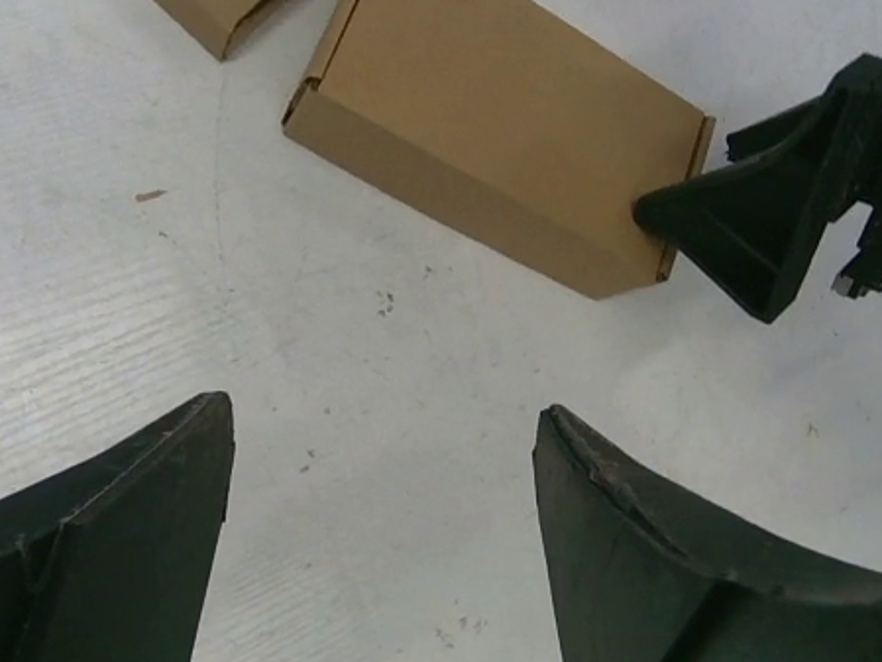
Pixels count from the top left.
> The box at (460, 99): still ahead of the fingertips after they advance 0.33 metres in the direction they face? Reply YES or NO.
NO
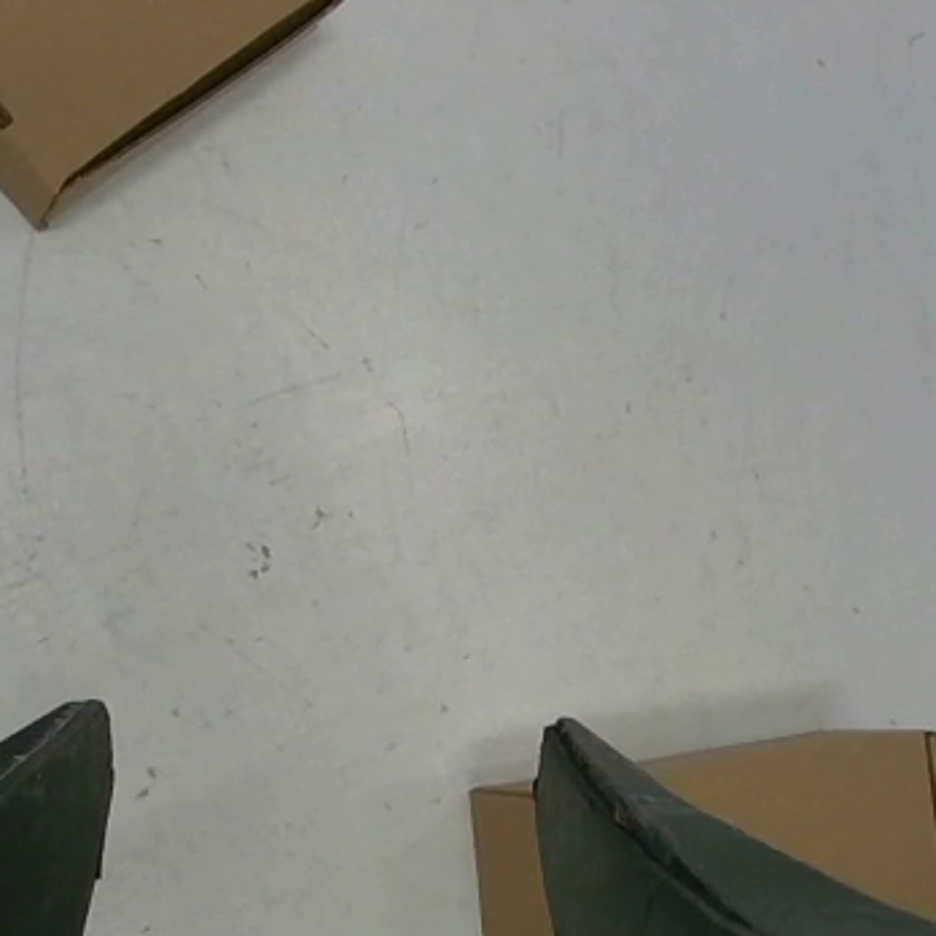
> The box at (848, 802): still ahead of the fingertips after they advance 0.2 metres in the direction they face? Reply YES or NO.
NO
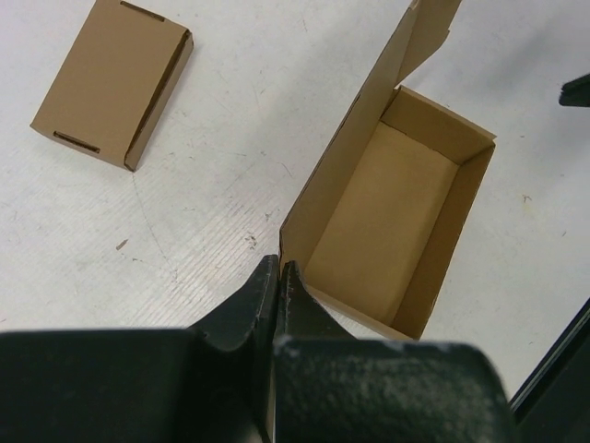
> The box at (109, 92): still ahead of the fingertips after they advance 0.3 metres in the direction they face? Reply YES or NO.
NO
